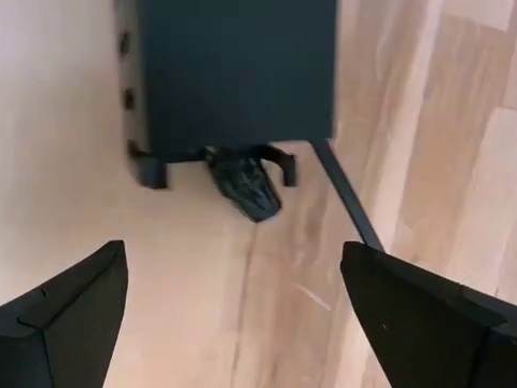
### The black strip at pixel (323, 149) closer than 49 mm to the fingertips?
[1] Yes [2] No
[2]

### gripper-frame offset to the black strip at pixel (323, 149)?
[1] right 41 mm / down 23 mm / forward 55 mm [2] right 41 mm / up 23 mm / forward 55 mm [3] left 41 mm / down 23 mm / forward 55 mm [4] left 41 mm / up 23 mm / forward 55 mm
[2]

